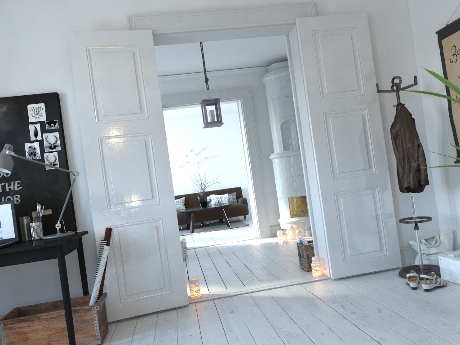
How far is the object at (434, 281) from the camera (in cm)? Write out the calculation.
Edges: (421, 285), (445, 280)
True span ≈ 17.8 cm
Span in pixels = √((445 − 421)² + (285 − 280)²) = 25 px
Focal length ≈ 400 px
Depth = focal length × true span / span in pixels = 400 × 17.8 / 25 = 284.8 cm
